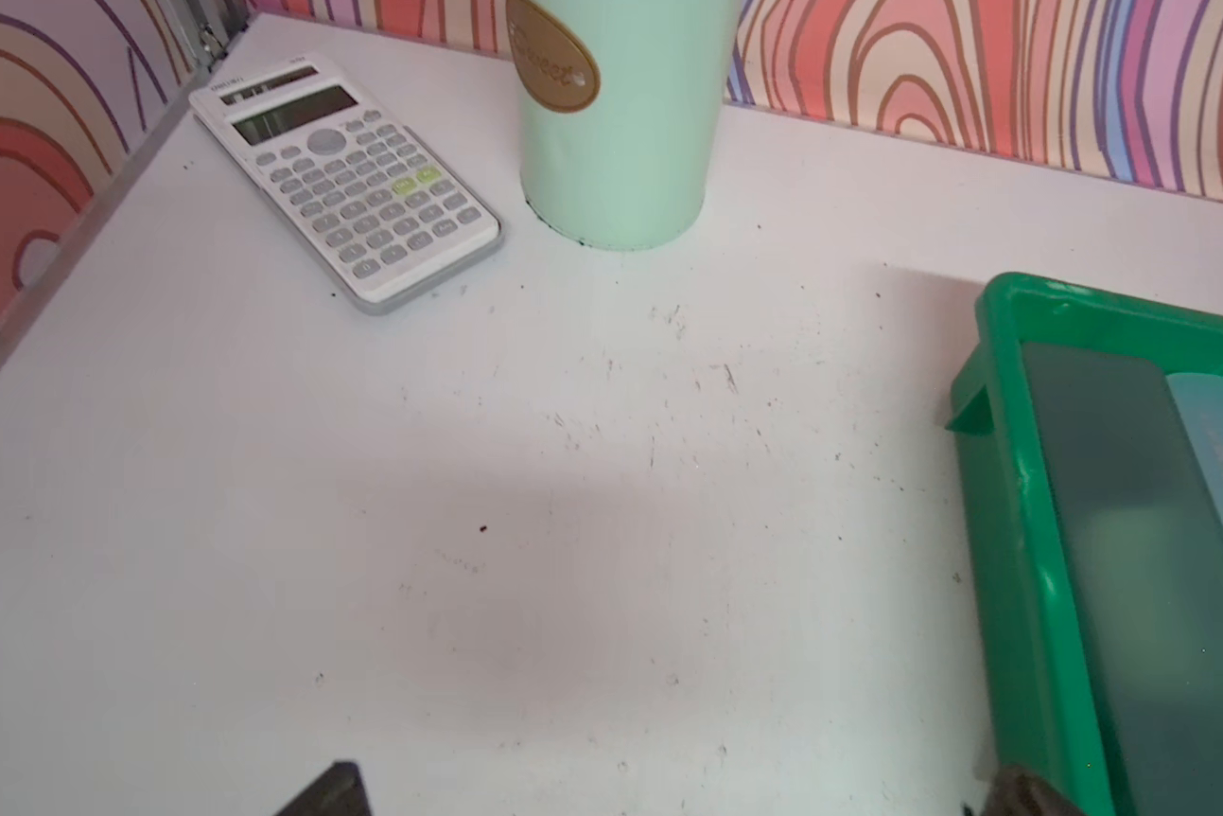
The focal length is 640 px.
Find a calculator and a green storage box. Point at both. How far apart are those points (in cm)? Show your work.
Calculator: at (394, 223), depth ≈ 31.0 cm
Green storage box: at (1043, 708), depth ≈ 20.5 cm
Difference across the image ≈ 31.2 cm
Depth difference = 31.0 − 20.5 = 10.5 cm
Distance = √(difference across the image² + depth difference²) = √(31.2² + 10.5²) = 32.9 cm
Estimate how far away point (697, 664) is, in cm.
24.4
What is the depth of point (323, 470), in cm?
26.1
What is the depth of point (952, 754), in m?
0.24
